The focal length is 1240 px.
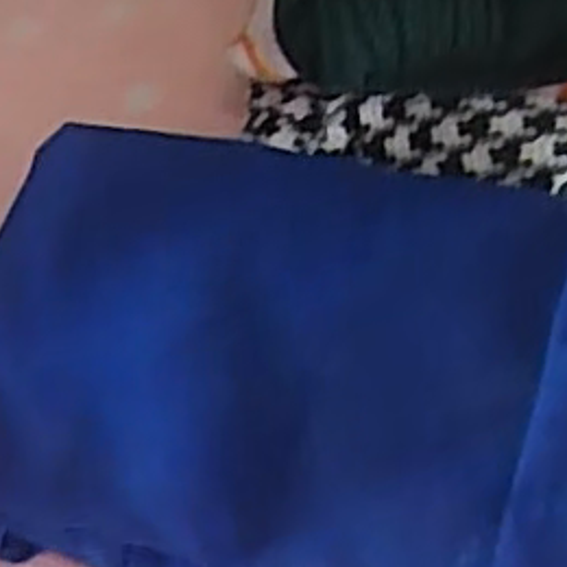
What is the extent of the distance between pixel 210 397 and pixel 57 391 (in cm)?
6.6

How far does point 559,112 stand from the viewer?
58.7cm

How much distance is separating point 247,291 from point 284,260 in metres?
0.020

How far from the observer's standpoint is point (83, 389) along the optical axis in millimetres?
519

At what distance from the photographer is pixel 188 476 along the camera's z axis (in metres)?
0.506

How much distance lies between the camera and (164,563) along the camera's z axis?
52.0 cm

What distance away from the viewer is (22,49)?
0.730 meters

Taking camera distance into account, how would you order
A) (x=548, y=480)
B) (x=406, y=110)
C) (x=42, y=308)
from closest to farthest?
(x=548, y=480), (x=42, y=308), (x=406, y=110)

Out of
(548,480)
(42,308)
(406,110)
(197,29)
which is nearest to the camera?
(548,480)

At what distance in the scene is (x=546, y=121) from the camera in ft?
1.920

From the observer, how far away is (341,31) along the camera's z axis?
548 mm

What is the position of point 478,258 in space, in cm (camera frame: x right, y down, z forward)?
(8.1, -1.1, 52.1)

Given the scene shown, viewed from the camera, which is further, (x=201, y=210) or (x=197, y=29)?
(x=197, y=29)

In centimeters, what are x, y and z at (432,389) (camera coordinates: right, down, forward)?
(5.9, 4.1, 49.1)

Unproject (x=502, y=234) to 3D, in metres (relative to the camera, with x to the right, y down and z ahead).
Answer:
(0.095, -0.021, 0.539)

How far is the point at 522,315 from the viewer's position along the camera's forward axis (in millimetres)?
505

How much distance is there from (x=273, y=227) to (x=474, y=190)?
0.372 ft

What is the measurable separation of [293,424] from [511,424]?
0.086m

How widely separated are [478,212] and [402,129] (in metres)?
0.073

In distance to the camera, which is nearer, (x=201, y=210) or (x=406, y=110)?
(x=201, y=210)

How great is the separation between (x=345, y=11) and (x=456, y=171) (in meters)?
0.104

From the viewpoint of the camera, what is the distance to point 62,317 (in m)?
0.524

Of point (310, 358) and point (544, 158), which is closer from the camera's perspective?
point (310, 358)
